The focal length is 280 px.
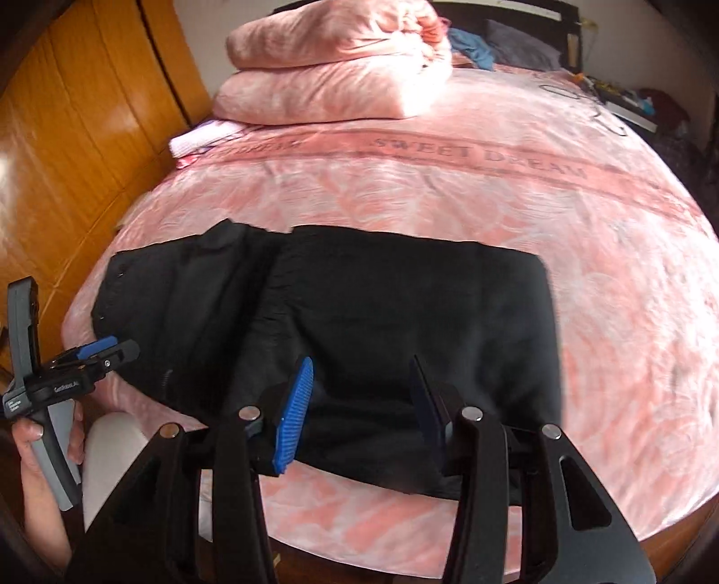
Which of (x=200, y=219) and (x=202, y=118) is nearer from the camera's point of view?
(x=200, y=219)

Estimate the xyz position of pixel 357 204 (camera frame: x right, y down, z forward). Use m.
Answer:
(-0.005, -0.125, 0.365)

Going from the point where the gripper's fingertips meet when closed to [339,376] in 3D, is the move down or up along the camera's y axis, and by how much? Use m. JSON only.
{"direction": "down", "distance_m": 0.022}

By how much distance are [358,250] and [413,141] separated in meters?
0.349

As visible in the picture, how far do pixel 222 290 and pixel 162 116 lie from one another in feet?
6.867

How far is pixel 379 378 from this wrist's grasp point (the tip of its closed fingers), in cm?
6.1

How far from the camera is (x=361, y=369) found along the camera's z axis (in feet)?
0.624

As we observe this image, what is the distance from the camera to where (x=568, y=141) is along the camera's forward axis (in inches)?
16.38

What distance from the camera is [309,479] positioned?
0.185 metres

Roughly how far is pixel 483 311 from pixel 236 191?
485 mm

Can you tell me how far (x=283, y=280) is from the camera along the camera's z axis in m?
0.239

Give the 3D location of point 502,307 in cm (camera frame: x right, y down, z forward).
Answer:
(10.6, 1.0, 18.9)

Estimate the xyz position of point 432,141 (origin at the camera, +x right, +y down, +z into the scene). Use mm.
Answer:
(134, -289, 451)

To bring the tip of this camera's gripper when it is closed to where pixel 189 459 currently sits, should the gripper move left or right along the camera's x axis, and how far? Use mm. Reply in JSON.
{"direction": "left", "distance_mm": 52}

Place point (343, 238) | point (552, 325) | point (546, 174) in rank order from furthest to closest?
point (546, 174) > point (343, 238) > point (552, 325)

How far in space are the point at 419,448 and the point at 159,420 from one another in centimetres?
28.8

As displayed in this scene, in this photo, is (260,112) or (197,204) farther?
(260,112)

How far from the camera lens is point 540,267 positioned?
0.205 m

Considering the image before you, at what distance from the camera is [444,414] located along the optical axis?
7.8 centimetres

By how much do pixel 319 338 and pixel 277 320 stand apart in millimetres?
43

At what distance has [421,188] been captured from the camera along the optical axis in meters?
0.367

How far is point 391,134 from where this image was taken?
49.0 cm

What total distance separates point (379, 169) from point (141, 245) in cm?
51.6

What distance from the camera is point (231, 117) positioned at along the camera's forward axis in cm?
64.2

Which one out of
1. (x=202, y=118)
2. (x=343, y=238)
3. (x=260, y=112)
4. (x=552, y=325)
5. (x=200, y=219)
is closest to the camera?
(x=552, y=325)

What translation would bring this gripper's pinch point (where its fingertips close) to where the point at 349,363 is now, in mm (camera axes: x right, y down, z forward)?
(-9, 12, 64)

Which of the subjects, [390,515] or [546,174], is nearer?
[390,515]
